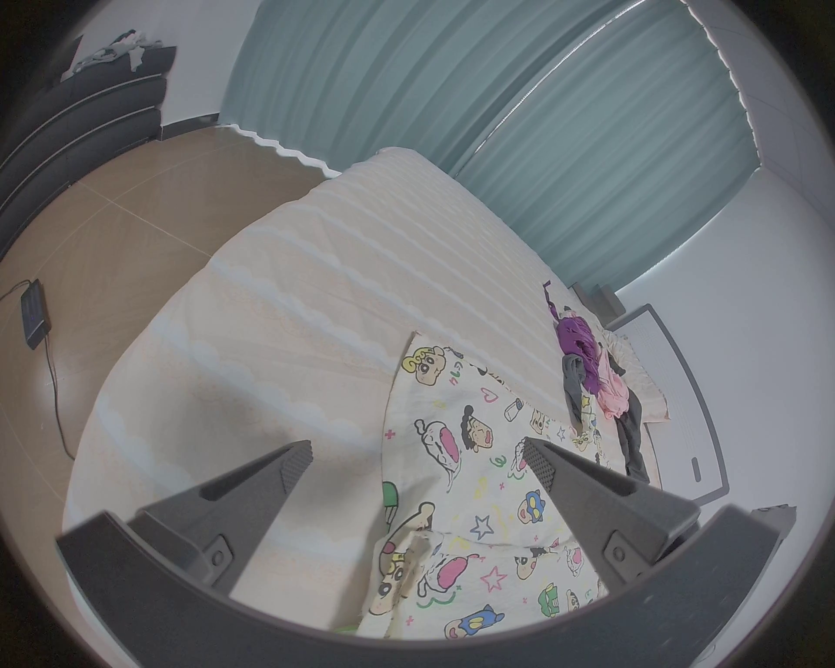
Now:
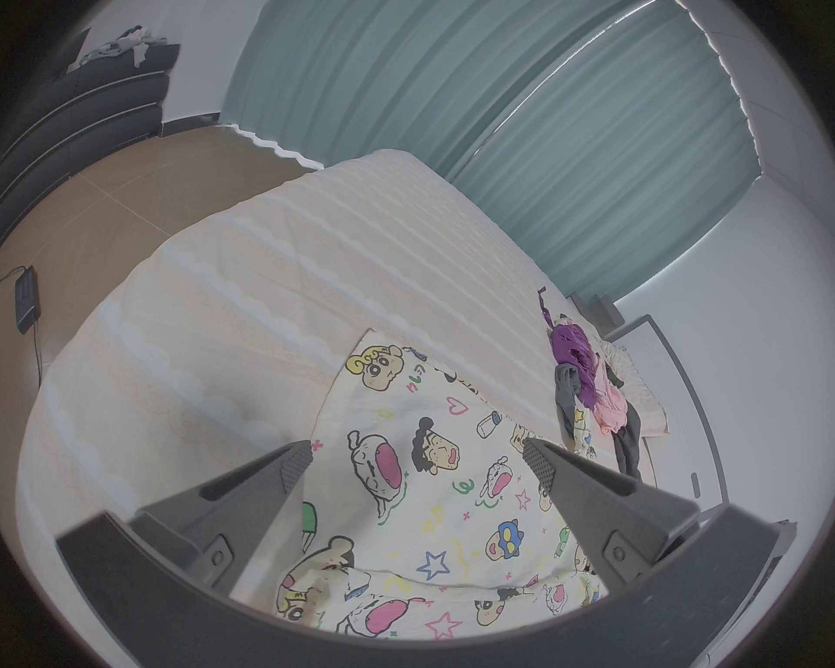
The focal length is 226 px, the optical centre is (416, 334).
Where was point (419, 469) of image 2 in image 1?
[467, 447]
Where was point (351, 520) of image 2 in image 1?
[429, 490]
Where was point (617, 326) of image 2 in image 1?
[618, 315]
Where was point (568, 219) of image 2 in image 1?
[569, 212]
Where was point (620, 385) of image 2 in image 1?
[622, 373]
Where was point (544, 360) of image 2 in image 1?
[552, 351]
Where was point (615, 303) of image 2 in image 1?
[616, 292]
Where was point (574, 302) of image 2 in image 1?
[576, 292]
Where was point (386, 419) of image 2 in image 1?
[441, 408]
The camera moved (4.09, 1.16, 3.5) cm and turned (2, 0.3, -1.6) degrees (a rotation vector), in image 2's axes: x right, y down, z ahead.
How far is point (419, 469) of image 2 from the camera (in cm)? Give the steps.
In image 1: (467, 447)
Lens distortion: too large to triangulate
Depth by eye ~ 15.9 cm
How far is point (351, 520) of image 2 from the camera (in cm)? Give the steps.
In image 1: (429, 490)
Lens distortion: too large to triangulate
Depth by eye ~ 10.1 cm
